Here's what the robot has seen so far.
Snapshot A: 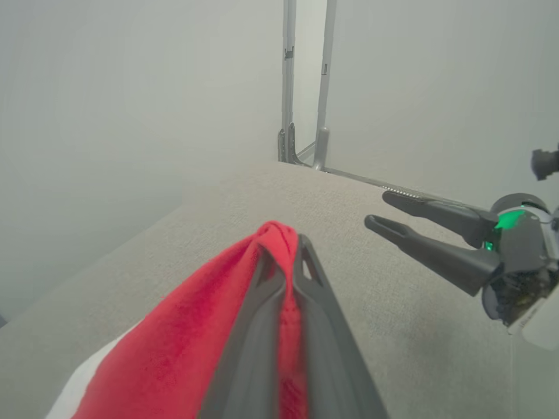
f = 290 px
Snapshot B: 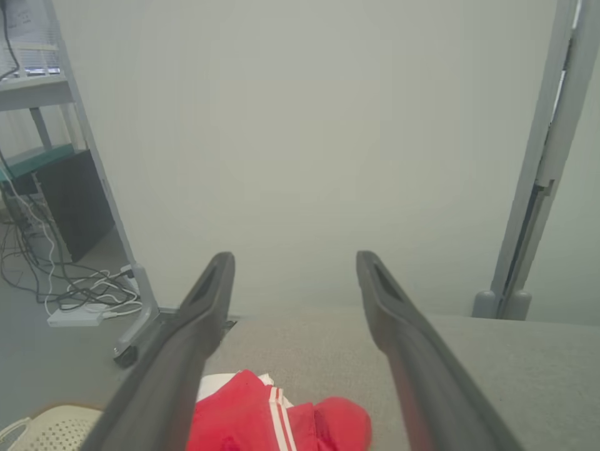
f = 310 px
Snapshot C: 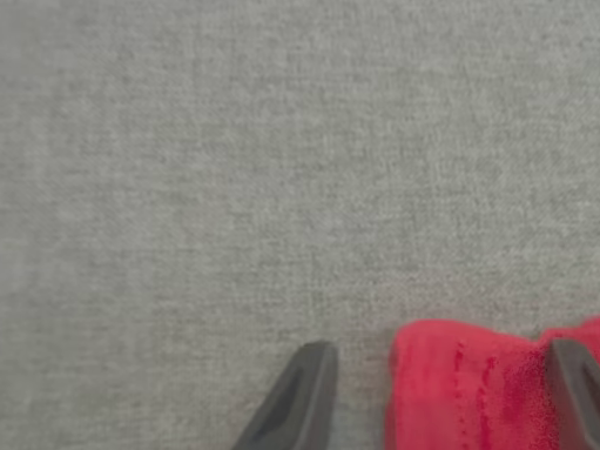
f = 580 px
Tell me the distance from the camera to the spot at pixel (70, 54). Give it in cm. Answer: about 13.8 centimeters
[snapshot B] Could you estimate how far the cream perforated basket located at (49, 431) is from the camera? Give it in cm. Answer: about 57.9 centimeters
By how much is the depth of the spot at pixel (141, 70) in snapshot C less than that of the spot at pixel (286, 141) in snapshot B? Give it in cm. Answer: 51.8 centimeters
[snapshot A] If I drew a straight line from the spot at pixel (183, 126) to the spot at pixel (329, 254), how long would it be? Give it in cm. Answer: about 54.5 centimeters
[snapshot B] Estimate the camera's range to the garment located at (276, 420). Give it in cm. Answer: about 27.4 centimeters
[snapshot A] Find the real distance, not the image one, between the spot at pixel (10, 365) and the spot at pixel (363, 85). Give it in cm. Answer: about 96.2 centimeters
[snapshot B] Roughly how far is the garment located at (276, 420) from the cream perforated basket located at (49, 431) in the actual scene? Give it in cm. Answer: about 61.9 centimeters
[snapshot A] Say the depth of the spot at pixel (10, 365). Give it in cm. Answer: about 26.2 centimeters
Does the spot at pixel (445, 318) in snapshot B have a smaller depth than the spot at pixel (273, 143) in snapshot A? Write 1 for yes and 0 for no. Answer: 1
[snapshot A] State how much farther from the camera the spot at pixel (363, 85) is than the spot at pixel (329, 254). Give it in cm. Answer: about 48.0 centimeters
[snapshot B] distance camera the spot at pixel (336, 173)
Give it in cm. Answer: about 66.0 centimeters
